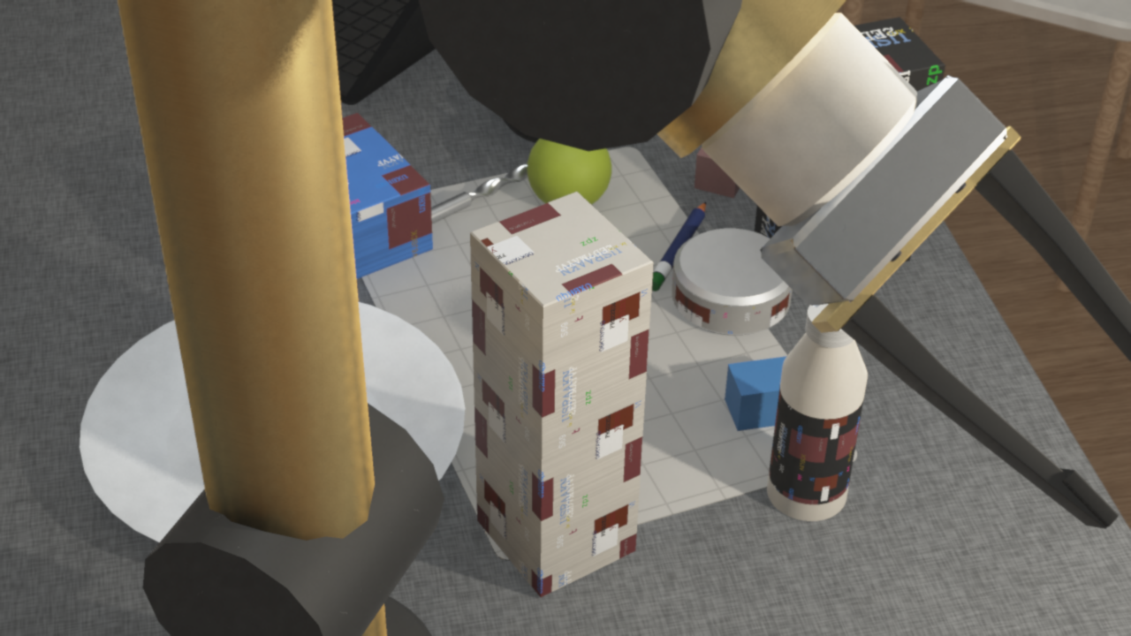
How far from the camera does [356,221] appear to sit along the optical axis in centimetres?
125.9

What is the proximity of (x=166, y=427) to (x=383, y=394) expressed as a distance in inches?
5.64

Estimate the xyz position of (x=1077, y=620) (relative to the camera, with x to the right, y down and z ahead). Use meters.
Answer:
(0.305, 0.180, 1.064)

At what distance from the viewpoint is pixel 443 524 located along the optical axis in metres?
1.114

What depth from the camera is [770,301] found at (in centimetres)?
123.5

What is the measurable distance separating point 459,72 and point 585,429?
1.335 ft

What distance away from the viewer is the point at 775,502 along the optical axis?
3.695ft

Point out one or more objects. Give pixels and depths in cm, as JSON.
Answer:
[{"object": "can", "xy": [728, 283], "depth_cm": 124.0}]

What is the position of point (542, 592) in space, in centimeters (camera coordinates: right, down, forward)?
(-1.3, 16.4, 106.7)

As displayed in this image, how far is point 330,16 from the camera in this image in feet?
2.324

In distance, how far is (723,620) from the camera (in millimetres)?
1060

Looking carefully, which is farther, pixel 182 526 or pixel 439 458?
pixel 439 458

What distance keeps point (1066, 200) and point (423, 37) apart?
1.645 meters

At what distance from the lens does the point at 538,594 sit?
1.069 m

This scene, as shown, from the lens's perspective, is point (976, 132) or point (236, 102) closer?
point (976, 132)

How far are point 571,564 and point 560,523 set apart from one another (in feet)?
0.135

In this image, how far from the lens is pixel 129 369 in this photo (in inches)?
46.86
